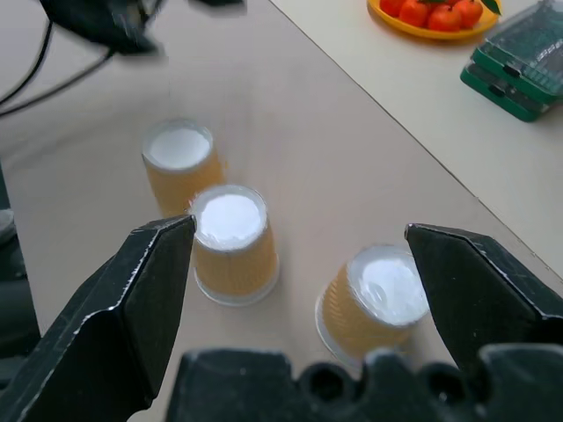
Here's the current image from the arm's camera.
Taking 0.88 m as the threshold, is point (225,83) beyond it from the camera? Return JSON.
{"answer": false}
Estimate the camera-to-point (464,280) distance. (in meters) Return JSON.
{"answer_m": 0.076}
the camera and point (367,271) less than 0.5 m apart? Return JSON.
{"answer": true}
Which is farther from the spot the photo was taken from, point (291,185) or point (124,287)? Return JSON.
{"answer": "point (291,185)"}
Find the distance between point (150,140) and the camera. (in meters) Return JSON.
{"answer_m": 0.259}
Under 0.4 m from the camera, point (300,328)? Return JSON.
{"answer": true}
